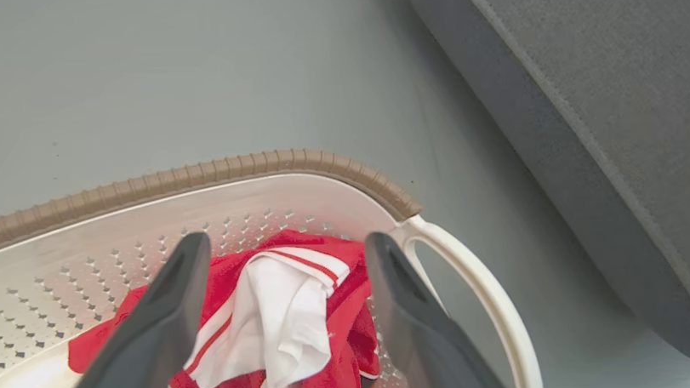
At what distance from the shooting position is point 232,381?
0.24 meters

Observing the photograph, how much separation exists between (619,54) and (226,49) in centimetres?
34.7

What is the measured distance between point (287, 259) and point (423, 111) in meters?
0.31

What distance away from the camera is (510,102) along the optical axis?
40.6 centimetres

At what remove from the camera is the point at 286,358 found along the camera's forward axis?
19.8 cm

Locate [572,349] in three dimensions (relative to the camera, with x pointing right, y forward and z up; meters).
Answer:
(0.218, 0.410, -0.150)

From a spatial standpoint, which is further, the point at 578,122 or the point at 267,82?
the point at 267,82

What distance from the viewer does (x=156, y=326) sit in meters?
0.07

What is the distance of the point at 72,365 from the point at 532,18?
429mm

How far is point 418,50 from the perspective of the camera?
20.88 inches

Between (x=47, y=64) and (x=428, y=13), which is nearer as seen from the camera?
(x=47, y=64)

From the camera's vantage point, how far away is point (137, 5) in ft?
1.40

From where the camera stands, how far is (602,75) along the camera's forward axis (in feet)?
1.06

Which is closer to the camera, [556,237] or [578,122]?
[578,122]

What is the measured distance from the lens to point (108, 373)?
6.3cm

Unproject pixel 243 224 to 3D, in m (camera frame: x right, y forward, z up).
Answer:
(-0.061, 0.245, -0.018)

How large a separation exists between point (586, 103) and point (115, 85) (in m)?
0.41

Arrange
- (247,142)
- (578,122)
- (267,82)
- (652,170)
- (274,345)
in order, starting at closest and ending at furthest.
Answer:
(274,345) → (652,170) → (578,122) → (247,142) → (267,82)

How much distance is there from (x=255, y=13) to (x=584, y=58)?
0.33 metres

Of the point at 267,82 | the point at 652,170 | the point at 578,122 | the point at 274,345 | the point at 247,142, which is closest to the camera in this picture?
the point at 274,345

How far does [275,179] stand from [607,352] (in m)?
0.39

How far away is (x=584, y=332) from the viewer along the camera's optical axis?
16.69 inches

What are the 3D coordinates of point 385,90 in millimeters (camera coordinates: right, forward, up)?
(46, 484, 117)
